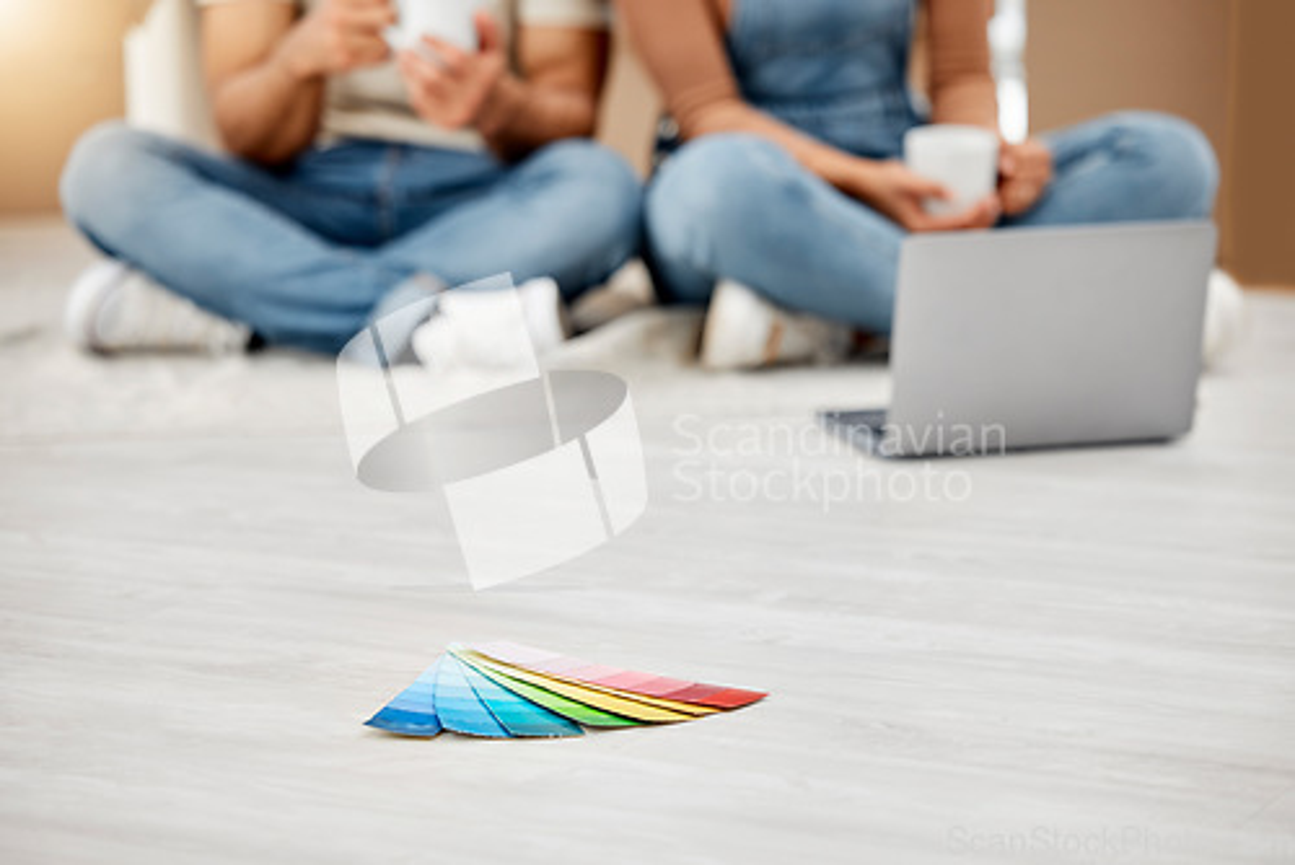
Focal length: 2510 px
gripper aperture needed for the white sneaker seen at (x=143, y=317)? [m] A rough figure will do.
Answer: 0.1 meters.
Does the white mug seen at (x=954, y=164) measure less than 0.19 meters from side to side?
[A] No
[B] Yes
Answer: [B] Yes
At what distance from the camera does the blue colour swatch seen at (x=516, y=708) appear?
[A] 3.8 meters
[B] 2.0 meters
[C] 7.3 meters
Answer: [B] 2.0 meters
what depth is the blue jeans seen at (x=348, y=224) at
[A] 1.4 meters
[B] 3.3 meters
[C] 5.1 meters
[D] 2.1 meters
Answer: [B] 3.3 meters
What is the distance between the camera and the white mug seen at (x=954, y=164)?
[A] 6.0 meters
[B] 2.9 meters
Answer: [B] 2.9 meters
